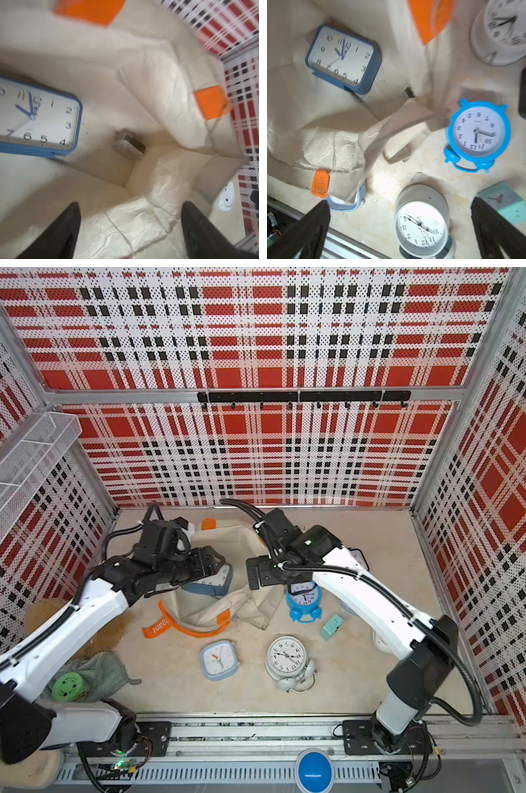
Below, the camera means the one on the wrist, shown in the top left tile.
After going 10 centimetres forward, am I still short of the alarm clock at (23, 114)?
yes

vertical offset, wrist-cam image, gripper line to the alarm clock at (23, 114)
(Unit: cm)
0.2 centimetres up

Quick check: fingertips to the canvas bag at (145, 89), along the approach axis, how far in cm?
14.5 centimetres

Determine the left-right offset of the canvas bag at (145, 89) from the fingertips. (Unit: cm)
2.1 centimetres to the right

